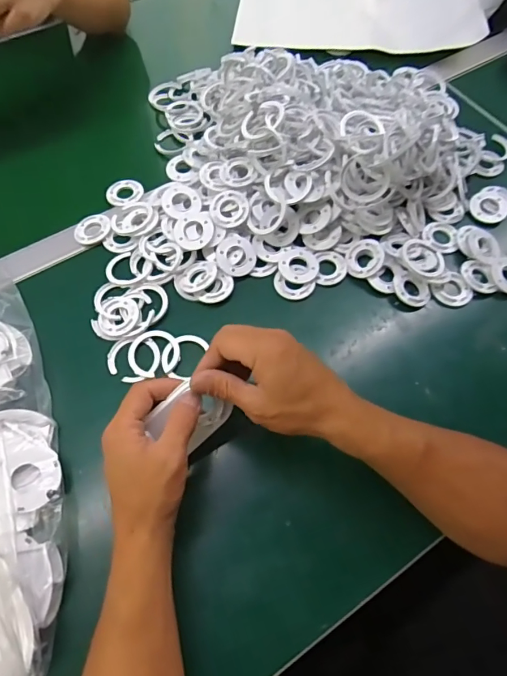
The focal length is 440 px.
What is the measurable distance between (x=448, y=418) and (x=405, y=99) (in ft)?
1.30

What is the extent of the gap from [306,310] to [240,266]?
88 millimetres

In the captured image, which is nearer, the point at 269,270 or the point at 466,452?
the point at 466,452

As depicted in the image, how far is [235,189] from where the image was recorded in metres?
0.50

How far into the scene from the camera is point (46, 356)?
0.45 m

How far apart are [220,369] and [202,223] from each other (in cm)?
20.2

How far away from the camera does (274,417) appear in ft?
1.09

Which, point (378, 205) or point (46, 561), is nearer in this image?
point (46, 561)

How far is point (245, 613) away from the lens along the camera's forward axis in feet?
1.16

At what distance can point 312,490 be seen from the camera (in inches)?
15.62

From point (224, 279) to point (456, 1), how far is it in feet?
2.04

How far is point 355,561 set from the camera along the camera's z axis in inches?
14.61

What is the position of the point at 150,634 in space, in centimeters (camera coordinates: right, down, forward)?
(-7.1, 20.4, 30.4)

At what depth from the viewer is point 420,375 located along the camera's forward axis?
447mm

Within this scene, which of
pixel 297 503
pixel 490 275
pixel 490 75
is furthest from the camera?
pixel 490 75

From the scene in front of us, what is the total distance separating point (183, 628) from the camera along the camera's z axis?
341 mm

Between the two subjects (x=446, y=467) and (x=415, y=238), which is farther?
(x=415, y=238)

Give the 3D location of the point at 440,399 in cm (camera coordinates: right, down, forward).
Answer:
(18.4, 6.0, 43.5)

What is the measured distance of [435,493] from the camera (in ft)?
1.11

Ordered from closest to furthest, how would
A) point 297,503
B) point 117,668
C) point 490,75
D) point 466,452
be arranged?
point 117,668
point 466,452
point 297,503
point 490,75

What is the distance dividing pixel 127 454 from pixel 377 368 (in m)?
0.26

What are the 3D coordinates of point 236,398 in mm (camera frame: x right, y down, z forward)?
(-13, 47, 345)

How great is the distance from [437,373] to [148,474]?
0.29m
